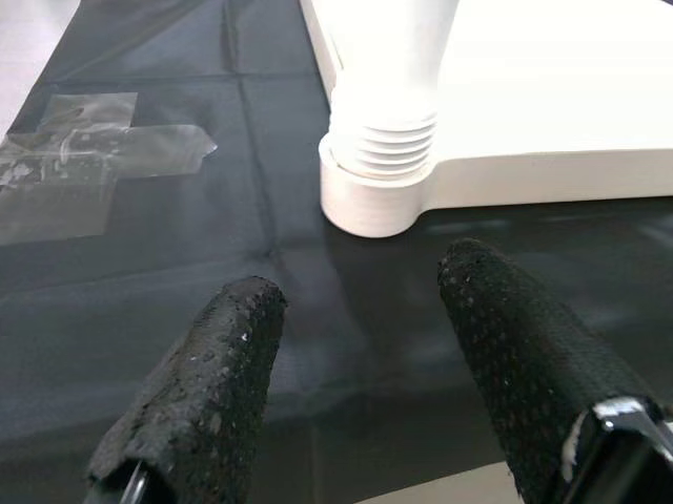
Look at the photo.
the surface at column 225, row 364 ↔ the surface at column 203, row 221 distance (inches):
7.2
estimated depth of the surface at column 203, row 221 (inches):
9.3
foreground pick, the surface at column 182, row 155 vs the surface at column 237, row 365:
surface at column 237, row 365
